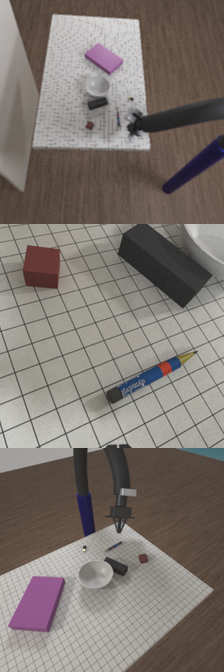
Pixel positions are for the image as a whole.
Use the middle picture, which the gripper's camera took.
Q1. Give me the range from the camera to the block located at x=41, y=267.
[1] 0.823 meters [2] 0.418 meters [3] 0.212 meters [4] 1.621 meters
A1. 3

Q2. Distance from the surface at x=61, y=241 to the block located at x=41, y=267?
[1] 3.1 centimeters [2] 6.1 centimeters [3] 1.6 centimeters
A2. 2

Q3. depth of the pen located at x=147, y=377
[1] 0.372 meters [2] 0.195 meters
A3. 2

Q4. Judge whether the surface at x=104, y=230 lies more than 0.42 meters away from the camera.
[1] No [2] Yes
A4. 1

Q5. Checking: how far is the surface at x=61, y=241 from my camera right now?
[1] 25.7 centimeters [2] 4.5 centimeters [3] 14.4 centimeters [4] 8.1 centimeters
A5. 1

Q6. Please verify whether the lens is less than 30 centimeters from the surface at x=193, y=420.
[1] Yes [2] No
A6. 1

